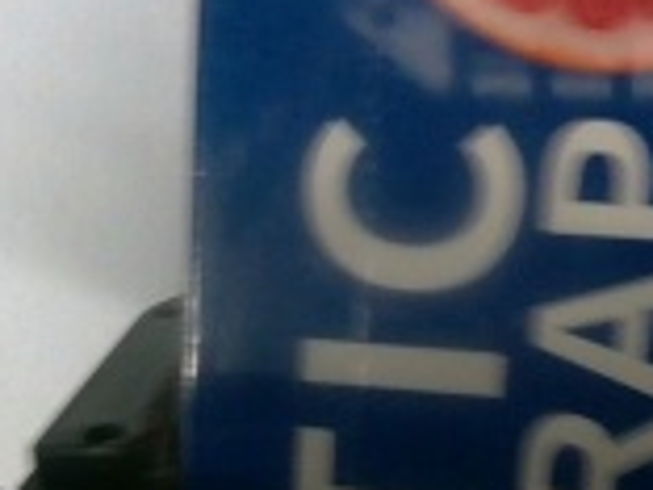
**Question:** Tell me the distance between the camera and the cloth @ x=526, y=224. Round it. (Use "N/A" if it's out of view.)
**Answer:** N/A

**Question:** Give a pixel on the box, and its distance along the optical axis in centimetres. (Use "N/A" if it's out of view.)
**Answer:** x=546, y=316, 6 centimeters

**Question:** Say the depth of pixel x=621, y=265. Round it.
**Answer:** 6 centimeters

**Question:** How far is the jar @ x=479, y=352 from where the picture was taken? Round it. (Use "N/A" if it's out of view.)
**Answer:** N/A

**Question:** Camera-to-pixel x=424, y=85 range? Round it.
**Answer:** 6 centimeters

